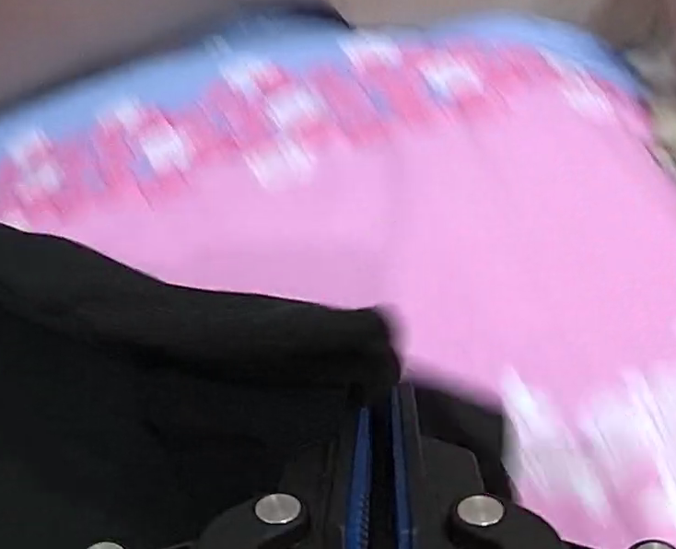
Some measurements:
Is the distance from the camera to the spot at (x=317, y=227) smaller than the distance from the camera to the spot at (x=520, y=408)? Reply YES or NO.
NO
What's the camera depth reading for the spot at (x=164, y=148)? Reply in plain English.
About 33.8 centimeters from the camera.
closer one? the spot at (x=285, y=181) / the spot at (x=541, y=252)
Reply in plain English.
The spot at (x=541, y=252).
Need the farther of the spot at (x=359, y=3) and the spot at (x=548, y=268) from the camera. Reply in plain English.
I think the spot at (x=359, y=3).
